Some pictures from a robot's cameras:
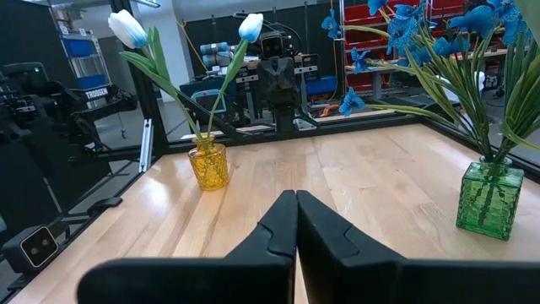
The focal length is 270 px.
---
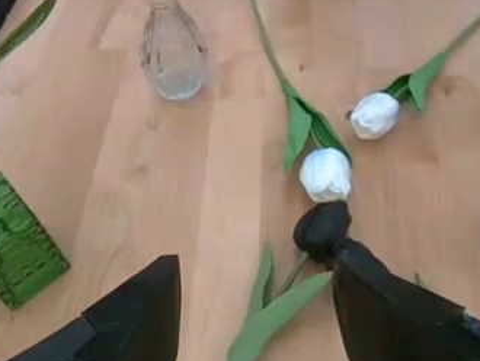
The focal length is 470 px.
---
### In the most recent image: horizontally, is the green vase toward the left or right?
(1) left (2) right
(1) left

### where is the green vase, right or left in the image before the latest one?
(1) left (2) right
(2) right

